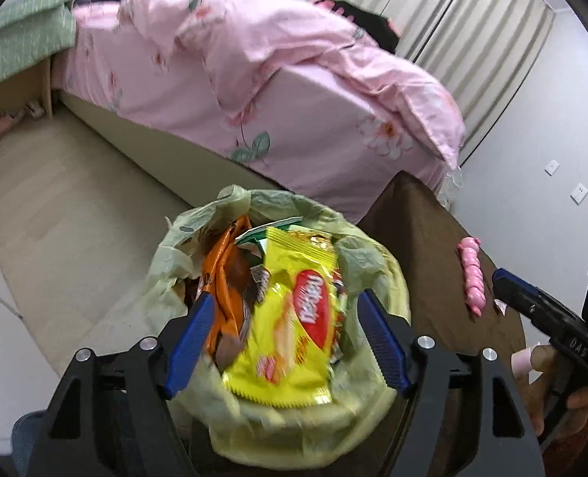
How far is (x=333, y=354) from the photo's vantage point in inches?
6.69

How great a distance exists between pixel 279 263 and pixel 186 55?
57.8cm

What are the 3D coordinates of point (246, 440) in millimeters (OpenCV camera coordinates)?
(-33, 150, 131)

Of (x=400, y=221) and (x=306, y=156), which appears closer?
(x=400, y=221)

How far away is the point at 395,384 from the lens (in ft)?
0.220

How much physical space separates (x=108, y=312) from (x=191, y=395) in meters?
0.588

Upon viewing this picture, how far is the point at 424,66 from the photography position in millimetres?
1420

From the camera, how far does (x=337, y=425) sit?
5.32 inches

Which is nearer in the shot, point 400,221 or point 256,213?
point 256,213

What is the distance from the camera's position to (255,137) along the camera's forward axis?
503 millimetres

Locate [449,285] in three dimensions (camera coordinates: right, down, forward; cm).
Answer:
(19.8, 6.0, 26.0)

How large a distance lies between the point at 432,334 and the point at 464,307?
0.106 meters

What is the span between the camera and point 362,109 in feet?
1.283

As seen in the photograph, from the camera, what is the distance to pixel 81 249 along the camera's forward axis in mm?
535

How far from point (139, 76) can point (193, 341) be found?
795 millimetres

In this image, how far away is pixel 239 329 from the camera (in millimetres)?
160

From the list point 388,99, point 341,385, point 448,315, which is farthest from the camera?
point 388,99

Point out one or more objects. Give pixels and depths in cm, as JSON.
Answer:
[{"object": "yellow wafer pack", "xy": [287, 322], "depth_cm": 16.7}, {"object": "bin", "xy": [371, 421], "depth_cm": 14.0}]
